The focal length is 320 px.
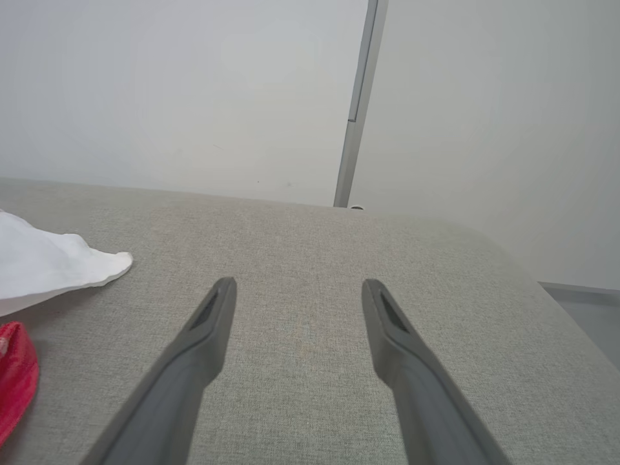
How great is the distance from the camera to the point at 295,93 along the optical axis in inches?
23.75

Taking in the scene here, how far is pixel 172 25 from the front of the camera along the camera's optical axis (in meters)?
0.543

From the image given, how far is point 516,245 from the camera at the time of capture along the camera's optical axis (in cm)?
84.8

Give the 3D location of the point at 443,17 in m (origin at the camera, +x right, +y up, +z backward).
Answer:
(0.239, 0.388, -0.601)

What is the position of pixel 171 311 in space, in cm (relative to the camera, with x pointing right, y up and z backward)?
(-10.8, -6.1, -23.8)

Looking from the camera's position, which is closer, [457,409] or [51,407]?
[457,409]

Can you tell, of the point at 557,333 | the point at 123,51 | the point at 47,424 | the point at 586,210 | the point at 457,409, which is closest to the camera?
the point at 457,409

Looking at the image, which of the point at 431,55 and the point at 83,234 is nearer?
the point at 83,234

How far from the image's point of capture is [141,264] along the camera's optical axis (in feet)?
0.923

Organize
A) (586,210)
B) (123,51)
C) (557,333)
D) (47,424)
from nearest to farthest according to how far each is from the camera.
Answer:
(47,424) < (557,333) < (123,51) < (586,210)

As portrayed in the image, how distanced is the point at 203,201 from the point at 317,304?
246mm

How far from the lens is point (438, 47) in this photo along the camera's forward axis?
0.624m

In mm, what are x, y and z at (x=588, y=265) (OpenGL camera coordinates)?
(762, -89, -878)

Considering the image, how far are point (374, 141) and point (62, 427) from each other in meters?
0.685

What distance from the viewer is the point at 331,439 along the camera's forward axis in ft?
0.590

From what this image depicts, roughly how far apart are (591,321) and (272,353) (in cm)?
115.6

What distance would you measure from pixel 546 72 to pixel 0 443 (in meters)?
0.903

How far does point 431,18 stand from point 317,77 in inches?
9.12

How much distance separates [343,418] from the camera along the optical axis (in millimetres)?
191

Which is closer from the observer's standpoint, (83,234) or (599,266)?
(83,234)

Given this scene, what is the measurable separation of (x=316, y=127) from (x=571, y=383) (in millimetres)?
542

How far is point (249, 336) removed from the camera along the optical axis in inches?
9.07

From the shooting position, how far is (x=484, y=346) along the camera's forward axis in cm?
26.3
